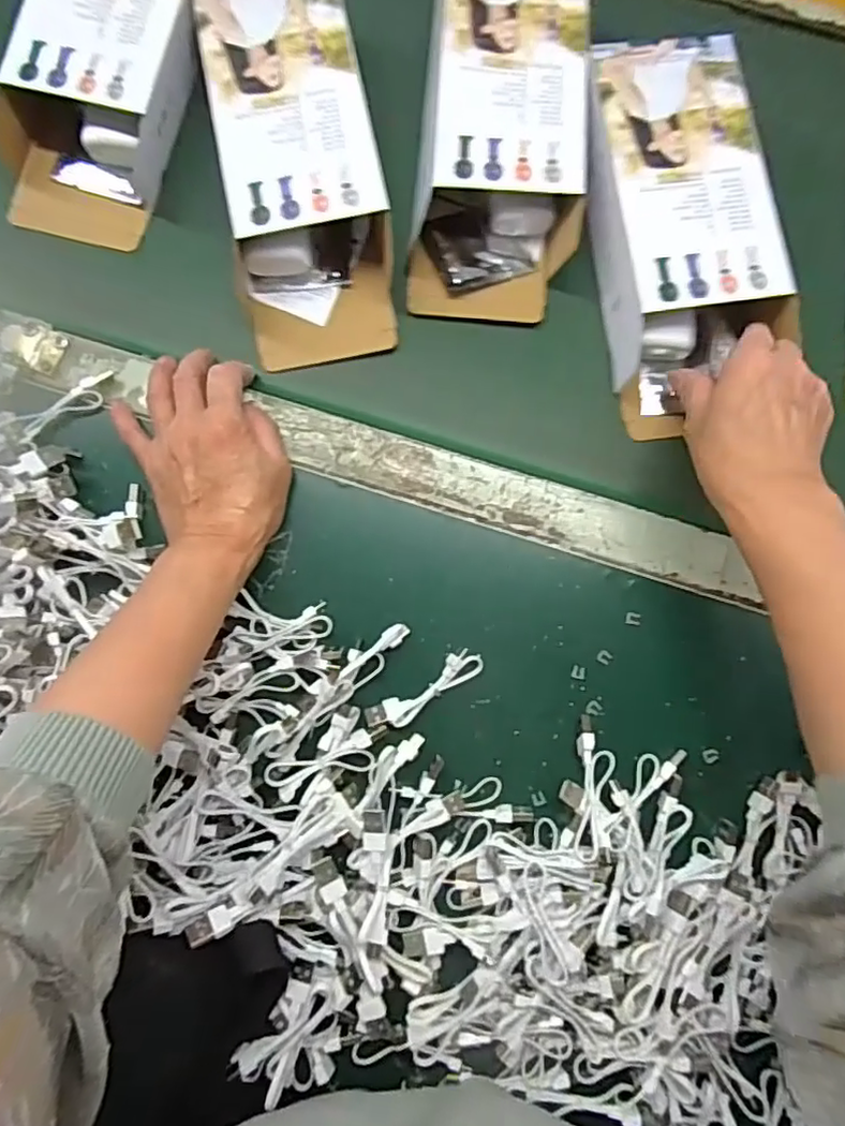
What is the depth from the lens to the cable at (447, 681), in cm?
40.3
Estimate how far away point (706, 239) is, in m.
0.41
